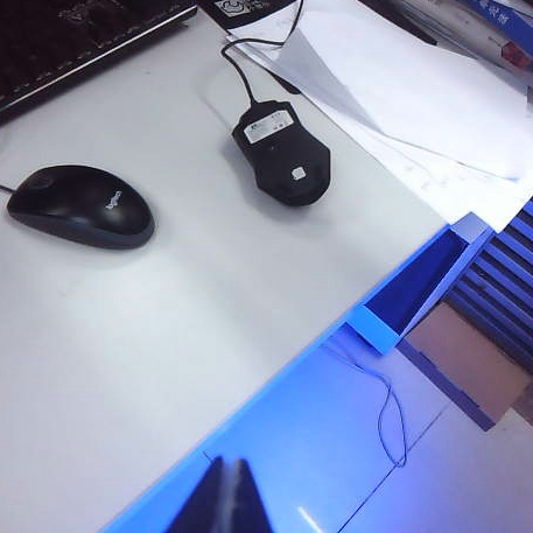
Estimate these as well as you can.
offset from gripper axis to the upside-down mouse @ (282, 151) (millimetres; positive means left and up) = (-6, -67)
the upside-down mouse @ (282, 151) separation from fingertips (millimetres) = 395
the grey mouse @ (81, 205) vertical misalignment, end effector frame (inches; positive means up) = -3.2
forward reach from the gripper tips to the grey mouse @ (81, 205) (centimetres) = 30.1
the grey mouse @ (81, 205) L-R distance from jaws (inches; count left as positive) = +5.7
